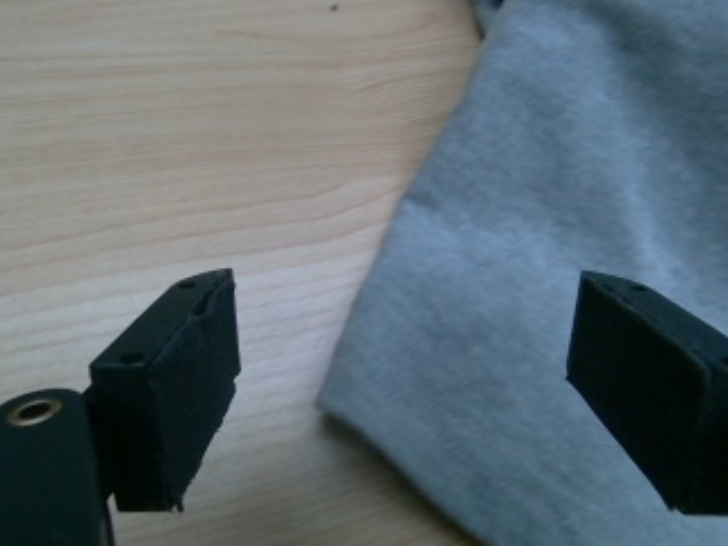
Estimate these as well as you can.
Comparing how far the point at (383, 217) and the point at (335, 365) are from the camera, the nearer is the point at (335, 365).
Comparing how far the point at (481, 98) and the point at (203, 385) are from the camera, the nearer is the point at (203, 385).
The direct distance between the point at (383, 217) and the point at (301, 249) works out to 30 mm.
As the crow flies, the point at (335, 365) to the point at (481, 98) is 94 mm.
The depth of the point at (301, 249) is 154 mm.
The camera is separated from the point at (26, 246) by 146 mm.
